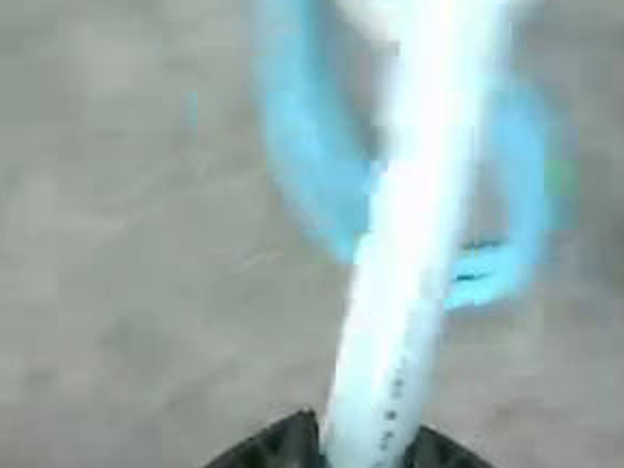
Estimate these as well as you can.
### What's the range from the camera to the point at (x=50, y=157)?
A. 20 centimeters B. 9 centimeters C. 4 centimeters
A

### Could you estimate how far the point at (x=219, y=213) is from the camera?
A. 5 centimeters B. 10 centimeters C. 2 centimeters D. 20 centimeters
D

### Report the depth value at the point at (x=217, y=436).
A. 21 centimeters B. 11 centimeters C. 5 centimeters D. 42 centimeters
A

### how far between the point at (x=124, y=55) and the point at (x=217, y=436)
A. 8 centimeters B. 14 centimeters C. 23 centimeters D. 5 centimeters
A

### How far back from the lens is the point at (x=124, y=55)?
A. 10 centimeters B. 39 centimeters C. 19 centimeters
C

